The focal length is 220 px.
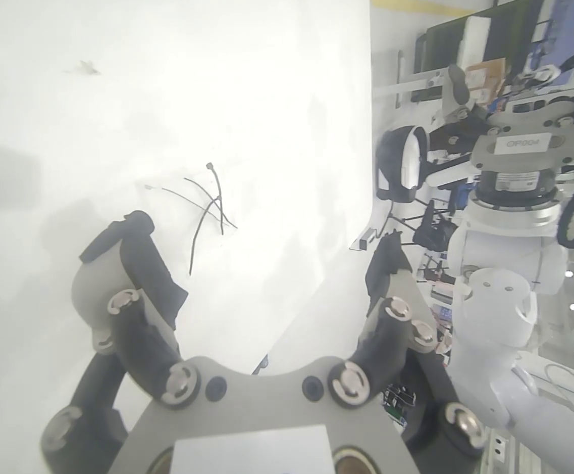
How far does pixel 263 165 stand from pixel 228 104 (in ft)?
0.267

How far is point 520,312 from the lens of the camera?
0.302 metres

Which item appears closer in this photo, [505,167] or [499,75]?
[505,167]

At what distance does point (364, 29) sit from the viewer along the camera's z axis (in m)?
0.395

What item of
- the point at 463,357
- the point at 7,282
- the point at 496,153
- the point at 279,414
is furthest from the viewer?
the point at 463,357

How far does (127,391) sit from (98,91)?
0.877 feet

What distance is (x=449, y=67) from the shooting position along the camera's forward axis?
0.760ft

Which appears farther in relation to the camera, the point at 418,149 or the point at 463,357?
the point at 418,149

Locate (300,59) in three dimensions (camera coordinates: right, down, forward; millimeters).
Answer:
(16, -238, 295)

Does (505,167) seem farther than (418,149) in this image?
No

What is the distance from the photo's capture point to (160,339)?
7.2 cm

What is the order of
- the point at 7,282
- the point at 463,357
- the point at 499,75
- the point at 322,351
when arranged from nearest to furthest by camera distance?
the point at 7,282 < the point at 463,357 < the point at 499,75 < the point at 322,351

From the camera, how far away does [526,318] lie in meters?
0.306

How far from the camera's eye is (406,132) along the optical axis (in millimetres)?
2026

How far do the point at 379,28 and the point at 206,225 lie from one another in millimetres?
2295

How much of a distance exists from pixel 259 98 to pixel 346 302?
8.511 feet

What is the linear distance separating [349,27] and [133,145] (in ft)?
1.293

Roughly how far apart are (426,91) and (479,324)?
2.800 metres

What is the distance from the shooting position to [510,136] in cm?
23.4

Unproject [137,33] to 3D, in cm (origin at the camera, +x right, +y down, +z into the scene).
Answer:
(-11.6, -15.7, 15.9)

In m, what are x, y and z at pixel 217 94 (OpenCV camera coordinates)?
(-0.072, -0.145, 0.219)

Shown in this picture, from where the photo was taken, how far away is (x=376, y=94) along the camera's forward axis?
6.366 ft

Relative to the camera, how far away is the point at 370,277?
11.1 cm
